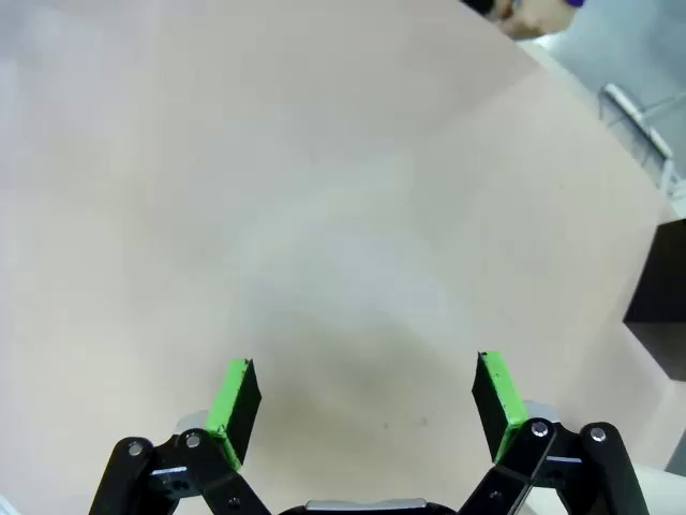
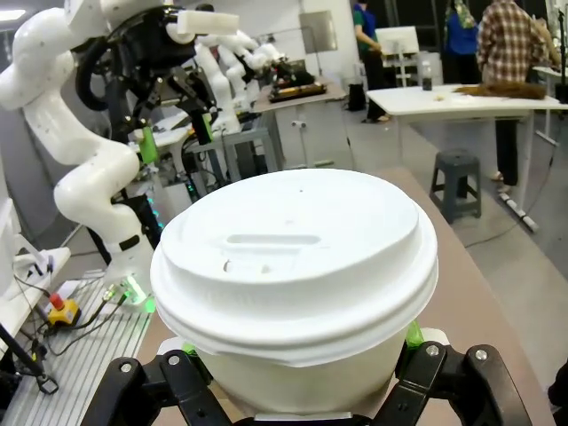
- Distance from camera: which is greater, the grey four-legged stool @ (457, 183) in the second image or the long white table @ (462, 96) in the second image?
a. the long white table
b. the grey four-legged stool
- b
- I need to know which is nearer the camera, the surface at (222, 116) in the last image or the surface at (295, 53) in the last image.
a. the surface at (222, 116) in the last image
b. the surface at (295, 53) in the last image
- a
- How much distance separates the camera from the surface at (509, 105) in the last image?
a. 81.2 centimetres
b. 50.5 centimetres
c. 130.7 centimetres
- c
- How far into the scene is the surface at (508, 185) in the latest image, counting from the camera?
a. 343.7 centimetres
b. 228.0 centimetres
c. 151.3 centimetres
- b
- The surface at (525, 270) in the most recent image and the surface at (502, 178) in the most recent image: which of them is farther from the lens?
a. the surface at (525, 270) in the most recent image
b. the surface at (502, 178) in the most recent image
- b
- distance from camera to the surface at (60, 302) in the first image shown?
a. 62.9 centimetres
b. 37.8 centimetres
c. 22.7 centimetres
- c
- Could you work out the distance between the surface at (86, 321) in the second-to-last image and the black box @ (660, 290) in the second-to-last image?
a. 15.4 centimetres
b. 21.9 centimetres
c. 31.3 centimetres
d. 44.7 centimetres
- d
